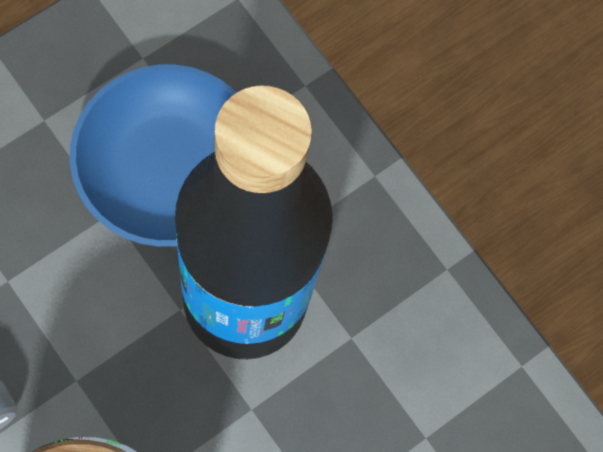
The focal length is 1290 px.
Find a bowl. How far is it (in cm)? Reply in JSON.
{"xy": [144, 147], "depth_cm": 63.7}
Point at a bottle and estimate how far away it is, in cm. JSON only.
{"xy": [252, 227], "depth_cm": 44.9}
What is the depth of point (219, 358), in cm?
61.4
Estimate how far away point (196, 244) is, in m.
0.475
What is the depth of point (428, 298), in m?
0.629
